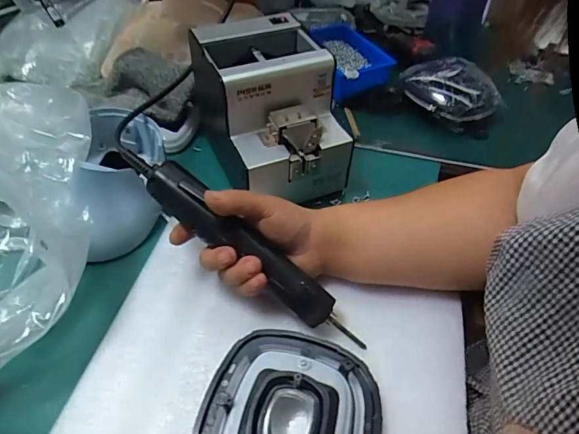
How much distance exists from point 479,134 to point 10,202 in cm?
57.0

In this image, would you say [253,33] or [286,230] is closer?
[286,230]

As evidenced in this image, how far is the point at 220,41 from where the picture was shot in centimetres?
45.8

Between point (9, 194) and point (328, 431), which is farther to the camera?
point (9, 194)

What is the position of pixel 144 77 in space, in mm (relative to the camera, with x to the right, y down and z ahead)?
(-188, -182, 549)

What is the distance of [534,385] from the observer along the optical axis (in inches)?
10.20

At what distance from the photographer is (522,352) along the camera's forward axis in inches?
10.89

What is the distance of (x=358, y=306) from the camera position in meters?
0.400

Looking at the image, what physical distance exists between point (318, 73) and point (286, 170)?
4.21 inches

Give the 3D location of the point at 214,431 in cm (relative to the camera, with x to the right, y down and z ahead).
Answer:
(-5.5, 15.7, 30.8)

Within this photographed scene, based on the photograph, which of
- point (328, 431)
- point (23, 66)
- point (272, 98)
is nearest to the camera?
point (328, 431)

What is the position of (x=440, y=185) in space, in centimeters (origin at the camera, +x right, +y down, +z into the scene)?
(14.9, -3.1, 41.6)

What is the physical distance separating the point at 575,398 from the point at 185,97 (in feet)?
1.638

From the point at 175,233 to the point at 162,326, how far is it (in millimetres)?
85

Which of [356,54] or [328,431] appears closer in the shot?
[328,431]

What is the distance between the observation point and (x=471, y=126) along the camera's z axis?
581 millimetres

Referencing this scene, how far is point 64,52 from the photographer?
66.5 centimetres

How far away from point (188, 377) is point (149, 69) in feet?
1.278

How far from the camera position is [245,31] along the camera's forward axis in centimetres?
46.0

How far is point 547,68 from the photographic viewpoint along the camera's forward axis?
727 mm

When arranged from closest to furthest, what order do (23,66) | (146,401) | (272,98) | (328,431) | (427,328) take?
(328,431) → (146,401) → (427,328) → (272,98) → (23,66)

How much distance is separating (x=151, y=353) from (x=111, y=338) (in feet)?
0.135

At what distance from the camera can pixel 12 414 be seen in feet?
1.115
